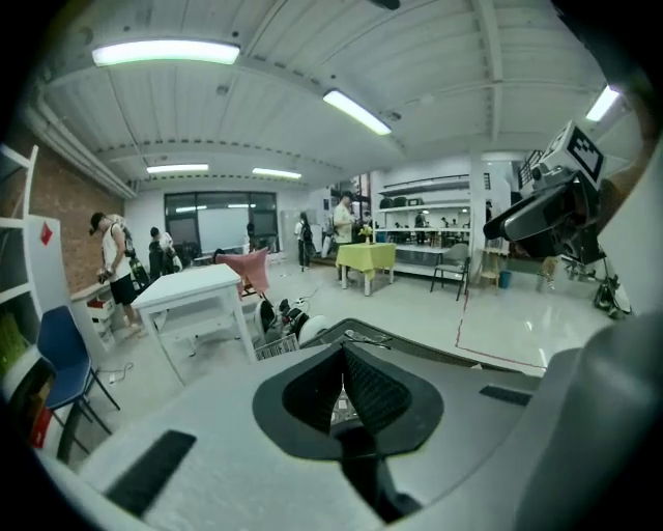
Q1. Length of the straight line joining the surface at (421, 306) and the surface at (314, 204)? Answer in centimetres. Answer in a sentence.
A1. The actual distance between the surface at (421, 306) and the surface at (314, 204) is close to 506.1 cm.

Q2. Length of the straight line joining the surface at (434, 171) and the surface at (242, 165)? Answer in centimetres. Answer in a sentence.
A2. The actual distance between the surface at (434, 171) and the surface at (242, 165) is close to 728.0 cm.

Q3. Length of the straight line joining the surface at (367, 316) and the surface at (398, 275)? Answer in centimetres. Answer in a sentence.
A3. The actual distance between the surface at (367, 316) and the surface at (398, 275) is close to 181.7 cm.

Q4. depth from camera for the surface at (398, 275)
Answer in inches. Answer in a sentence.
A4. Looking through the camera, the surface at (398, 275) is about 128.0 in away.

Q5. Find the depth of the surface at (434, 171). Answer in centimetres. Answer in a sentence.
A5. The camera is separated from the surface at (434, 171) by 562.6 cm.

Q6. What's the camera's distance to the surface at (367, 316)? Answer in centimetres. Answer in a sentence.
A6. The range from the camera to the surface at (367, 316) is 177.0 cm.

